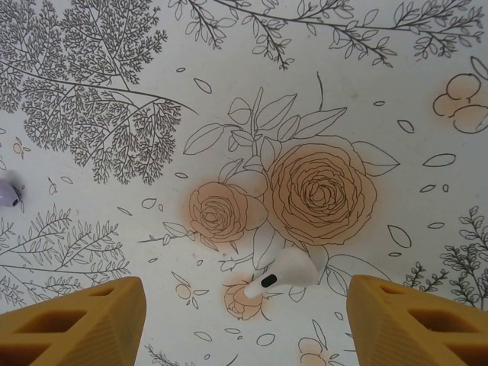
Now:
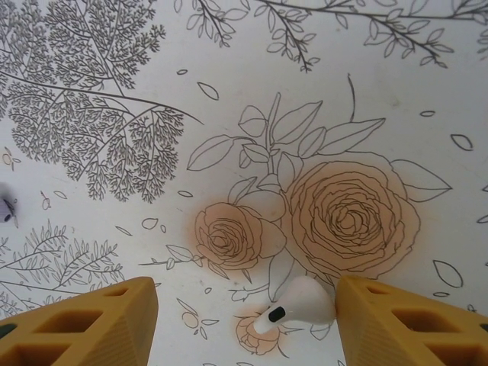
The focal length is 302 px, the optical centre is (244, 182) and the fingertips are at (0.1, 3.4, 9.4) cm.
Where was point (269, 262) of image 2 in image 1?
[253, 233]
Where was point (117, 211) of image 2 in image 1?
[119, 193]
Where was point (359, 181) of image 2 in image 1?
[327, 160]
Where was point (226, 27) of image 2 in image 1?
[218, 32]
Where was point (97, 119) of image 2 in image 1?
[104, 110]
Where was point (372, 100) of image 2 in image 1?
[336, 93]
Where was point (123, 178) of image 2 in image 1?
[126, 162]
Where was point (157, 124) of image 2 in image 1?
[158, 114]
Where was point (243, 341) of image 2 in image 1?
[230, 308]
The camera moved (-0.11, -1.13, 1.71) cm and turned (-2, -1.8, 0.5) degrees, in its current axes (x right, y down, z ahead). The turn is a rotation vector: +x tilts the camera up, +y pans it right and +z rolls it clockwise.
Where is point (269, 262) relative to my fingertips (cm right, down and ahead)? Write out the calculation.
In image 1: (253, 233)
Lens distortion: small
Without the rotation = (253, 233) rotated by (2, 1.8, -0.5) degrees = (263, 222)
Parallax in y = 222 - 262 = -40 px
Pixels from centre = 222 - 182 = 40 px
Depth = (focal length * move down - pixels from centre * move ahead) / parallax = (302 * (-1.13) - 40 * 1.71) / (-40) = (-341.26 - 68.4) / (-40) = -409.66 / (-40) = 10.2 cm
Right of the camera = (x - centre x) * depth / focal length = (269 - 244) * 10.2 / 302 = 0.8 cm
Down from the camera = (y - centre y) * depth / focal length = (262 - 182) * 10.2 / 302 = 2.7 cm
From the fingertips = (right, down, depth) - fingertips = (0.8, 2.7, 10.2) - (0.1, 3.4, 9.4) = (0.7, -0.7, 0.8) cm
Between the fingers? maybe
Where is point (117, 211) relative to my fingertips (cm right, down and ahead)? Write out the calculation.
In image 1: (119, 193)
Lens distortion: small
Without the rotation = (119, 193) rotated by (2, 1.8, -0.5) degrees = (130, 183)
Parallax in y = 183 - 211 = -28 px
Pixels from centre = 183 - 182 = 1 px
Depth = (focal length * move down - pixels from centre * move ahead) / parallax = (302 * (-1.13) - 1 * 1.71) / (-28) = (-341.26 - 1.71) / (-28) = -342.97 / (-28) = 12.2 cm
Right of the camera = (x - centre x) * depth / focal length = (117 - 244) * 12.2 / 302 = -5.1 cm
Down from the camera = (y - centre y) * depth / focal length = (211 - 182) * 12.2 / 302 = 1.2 cm
From the fingertips = (right, down, depth) - fingertips = (-5.1, 1.2, 12.2) - (0.1, 3.4, 9.4) = (-5.2, -2.2, 2.8) cm
Between the fingers? no
